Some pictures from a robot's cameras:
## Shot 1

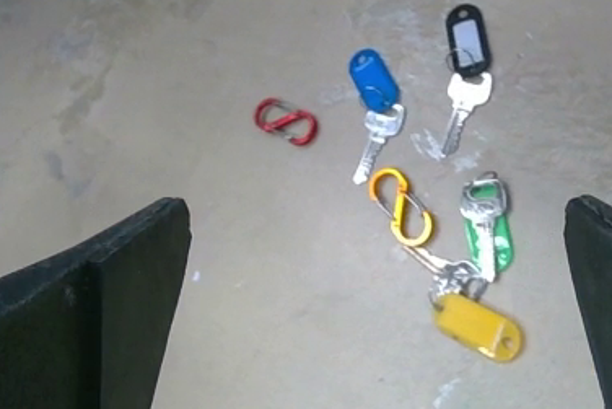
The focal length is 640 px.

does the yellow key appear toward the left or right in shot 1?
Right.
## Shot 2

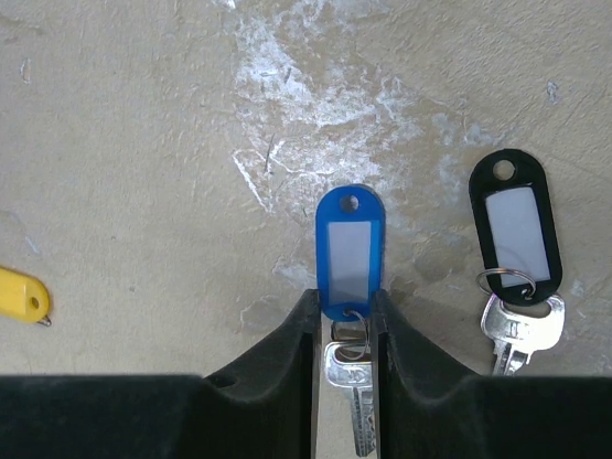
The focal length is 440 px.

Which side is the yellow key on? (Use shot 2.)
Left.
